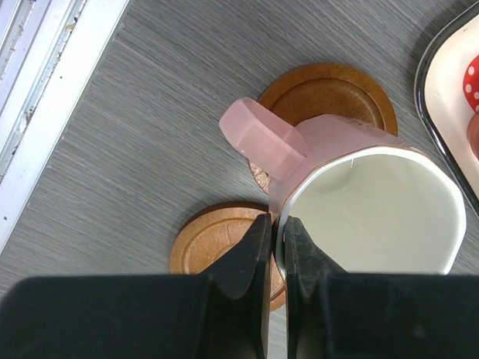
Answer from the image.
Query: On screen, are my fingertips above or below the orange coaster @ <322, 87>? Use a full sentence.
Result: In the image, the fingertips are below the orange coaster @ <322, 87>.
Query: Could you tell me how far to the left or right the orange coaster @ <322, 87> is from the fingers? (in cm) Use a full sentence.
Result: The left-right offset of the orange coaster @ <322, 87> with respect to the end effector is 3.0 centimeters right.
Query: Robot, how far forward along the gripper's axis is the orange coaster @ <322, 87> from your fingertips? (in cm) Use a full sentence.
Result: The approach depth from the fingertips to the orange coaster @ <322, 87> is about 10.9 centimeters.
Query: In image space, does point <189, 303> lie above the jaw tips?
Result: No.
